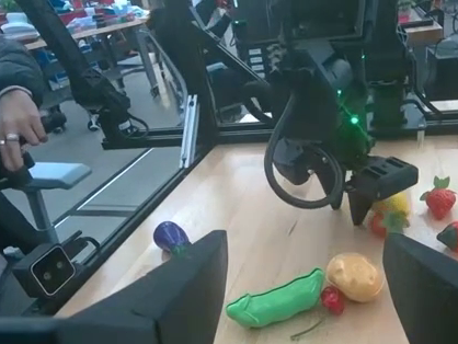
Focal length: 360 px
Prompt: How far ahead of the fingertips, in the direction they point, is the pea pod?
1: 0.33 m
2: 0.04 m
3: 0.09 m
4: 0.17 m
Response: 4

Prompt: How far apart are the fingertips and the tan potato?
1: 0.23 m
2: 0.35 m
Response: 1

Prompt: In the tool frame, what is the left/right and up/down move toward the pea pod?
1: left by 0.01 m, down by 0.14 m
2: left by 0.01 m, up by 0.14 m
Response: 1

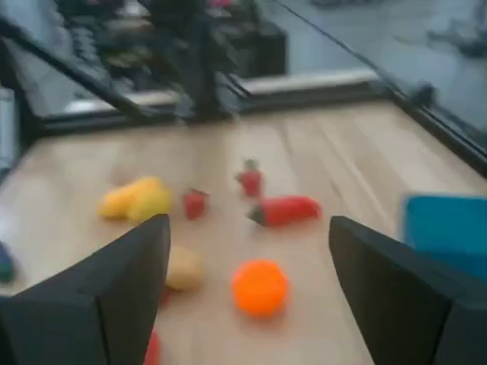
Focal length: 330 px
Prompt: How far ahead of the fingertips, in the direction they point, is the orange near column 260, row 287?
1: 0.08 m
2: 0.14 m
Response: 2

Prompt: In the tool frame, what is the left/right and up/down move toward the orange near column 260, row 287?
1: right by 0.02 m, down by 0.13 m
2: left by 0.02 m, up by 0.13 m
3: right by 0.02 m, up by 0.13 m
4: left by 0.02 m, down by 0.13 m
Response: 1

